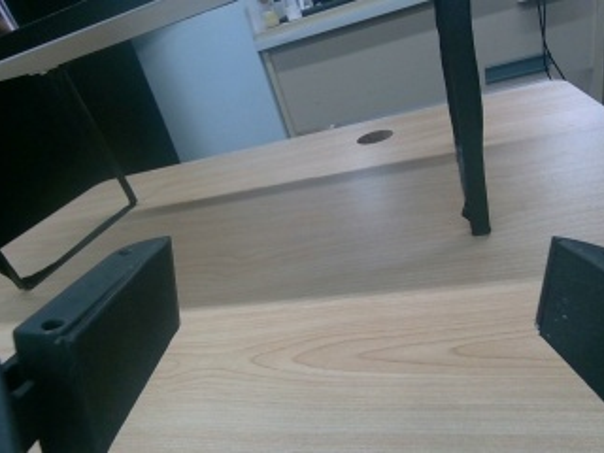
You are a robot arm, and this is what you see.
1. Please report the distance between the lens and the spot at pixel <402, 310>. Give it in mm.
That's 198 mm.
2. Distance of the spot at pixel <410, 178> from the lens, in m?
The depth is 0.336 m.
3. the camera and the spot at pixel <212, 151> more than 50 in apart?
Yes
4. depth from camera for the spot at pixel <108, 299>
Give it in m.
About 0.069 m from the camera.
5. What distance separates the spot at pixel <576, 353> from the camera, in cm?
Estimated at 8.2 cm.
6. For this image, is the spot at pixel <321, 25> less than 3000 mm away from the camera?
Yes
